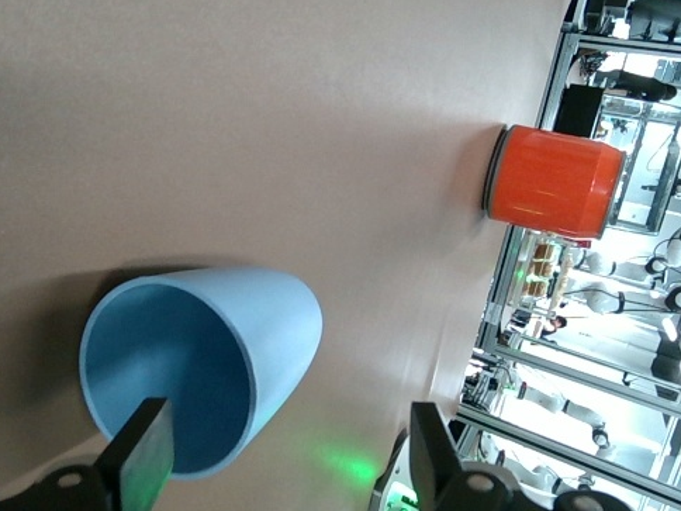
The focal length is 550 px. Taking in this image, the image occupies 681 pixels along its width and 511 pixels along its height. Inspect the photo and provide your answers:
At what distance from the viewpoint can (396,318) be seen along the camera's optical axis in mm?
664

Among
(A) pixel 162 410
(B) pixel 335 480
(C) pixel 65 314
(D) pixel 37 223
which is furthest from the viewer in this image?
(B) pixel 335 480

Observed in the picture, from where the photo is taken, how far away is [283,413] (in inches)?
16.72

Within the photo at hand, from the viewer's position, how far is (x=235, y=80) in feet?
0.845

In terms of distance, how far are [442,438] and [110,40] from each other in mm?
168

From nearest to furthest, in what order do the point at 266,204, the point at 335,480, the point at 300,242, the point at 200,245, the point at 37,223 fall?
the point at 37,223 < the point at 200,245 < the point at 266,204 < the point at 300,242 < the point at 335,480

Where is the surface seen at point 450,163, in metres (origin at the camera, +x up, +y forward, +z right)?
(0.118, 0.699, 0.141)

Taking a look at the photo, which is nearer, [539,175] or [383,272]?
[383,272]

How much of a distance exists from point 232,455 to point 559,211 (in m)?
0.858

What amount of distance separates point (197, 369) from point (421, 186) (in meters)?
0.402

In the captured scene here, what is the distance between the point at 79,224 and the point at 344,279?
287mm

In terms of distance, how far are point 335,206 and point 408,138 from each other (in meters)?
0.152

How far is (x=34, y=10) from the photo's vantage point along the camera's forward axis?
15.9cm

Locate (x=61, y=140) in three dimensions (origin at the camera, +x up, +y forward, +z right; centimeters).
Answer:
(3.9, 18.0, -9.5)

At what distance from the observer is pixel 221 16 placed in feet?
0.771

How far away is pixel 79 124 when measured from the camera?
18.5 cm

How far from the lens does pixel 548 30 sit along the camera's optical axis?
3.878 ft

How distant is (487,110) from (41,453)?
758 mm

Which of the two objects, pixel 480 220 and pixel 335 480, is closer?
pixel 335 480

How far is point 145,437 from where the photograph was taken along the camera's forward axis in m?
0.134

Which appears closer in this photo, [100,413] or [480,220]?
[100,413]

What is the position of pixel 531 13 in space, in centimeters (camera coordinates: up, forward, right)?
(41.8, 93.2, 32.9)

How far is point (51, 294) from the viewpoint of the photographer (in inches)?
7.67
